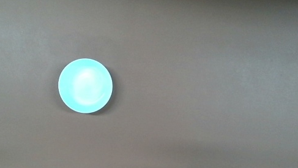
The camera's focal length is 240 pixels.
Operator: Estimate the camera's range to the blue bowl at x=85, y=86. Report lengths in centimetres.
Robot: 56 centimeters
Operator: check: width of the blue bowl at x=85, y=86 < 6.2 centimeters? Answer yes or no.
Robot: no
